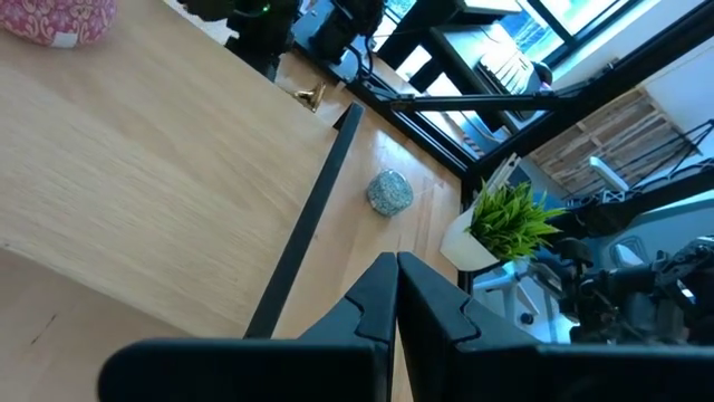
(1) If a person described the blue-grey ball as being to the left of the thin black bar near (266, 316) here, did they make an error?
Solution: yes
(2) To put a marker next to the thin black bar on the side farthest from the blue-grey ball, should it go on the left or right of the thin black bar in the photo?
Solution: left
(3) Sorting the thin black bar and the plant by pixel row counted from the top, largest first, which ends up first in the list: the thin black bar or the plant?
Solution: the thin black bar
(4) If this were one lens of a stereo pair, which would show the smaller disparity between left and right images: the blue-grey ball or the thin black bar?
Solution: the blue-grey ball
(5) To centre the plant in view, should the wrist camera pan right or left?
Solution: right
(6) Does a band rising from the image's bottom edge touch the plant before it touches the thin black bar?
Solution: no
